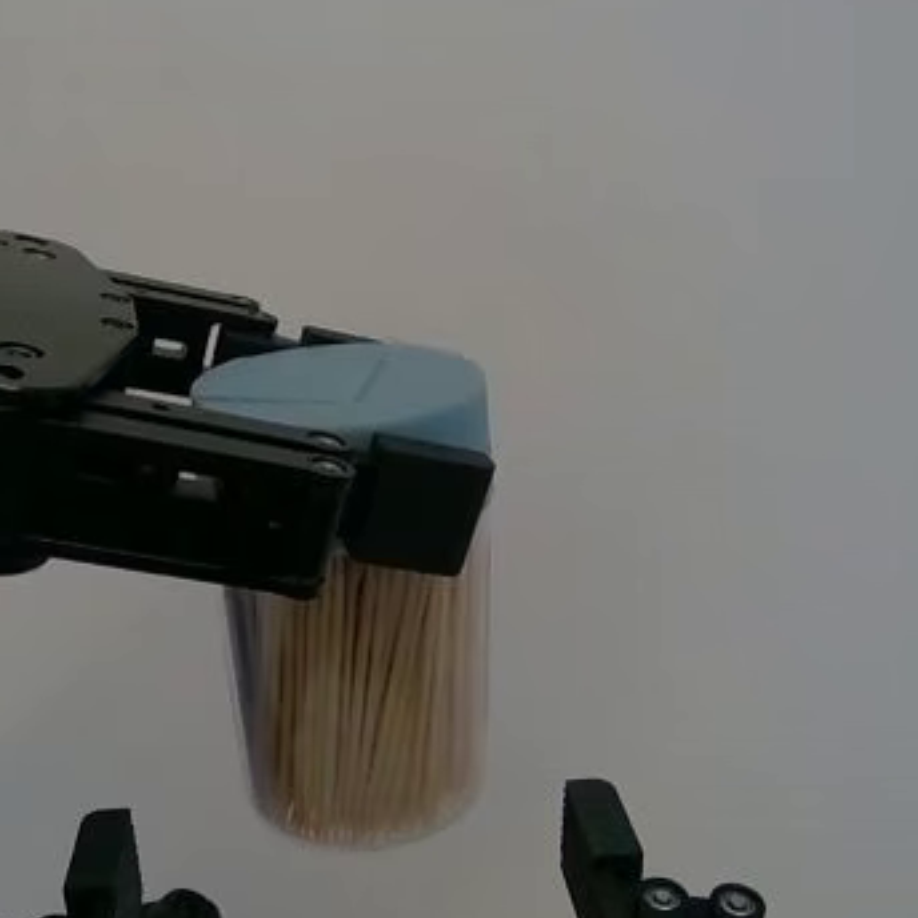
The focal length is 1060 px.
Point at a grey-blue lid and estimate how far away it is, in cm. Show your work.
Location: (358, 390)
Opposite edges: (193, 390), (486, 397)
Apparent span = sqrt((486 - 193)**2 + (397 - 390)**2) = 293 px
Real span ~ 4.6 cm
Depth = focal length * real span / apparent span = 1060 * 4.6 / 293 = 16.6 cm
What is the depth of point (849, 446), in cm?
40.2
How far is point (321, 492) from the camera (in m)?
0.133
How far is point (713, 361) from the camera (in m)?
0.426
